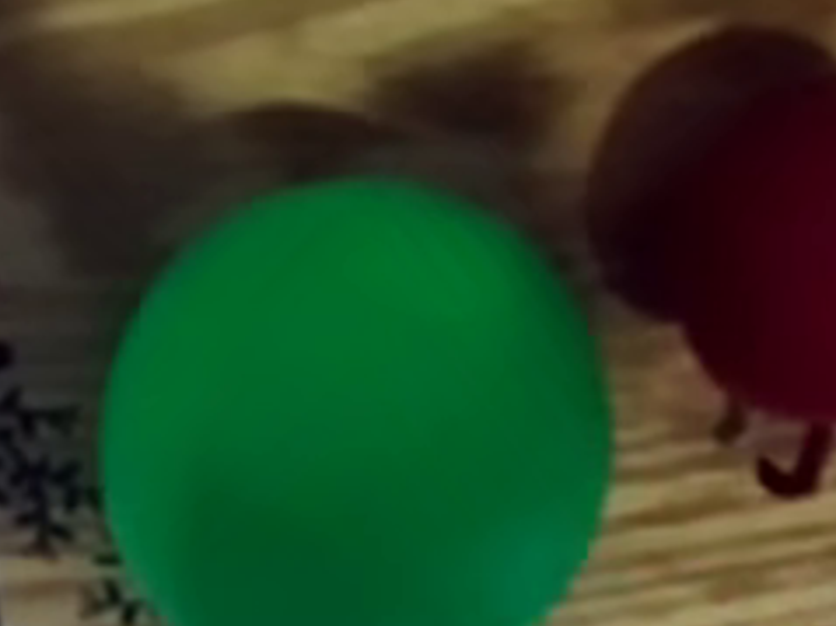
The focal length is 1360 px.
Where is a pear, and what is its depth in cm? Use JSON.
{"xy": [351, 442], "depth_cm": 15.7}
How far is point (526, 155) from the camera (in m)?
0.205
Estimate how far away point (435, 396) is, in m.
0.157
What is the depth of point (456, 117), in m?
0.201
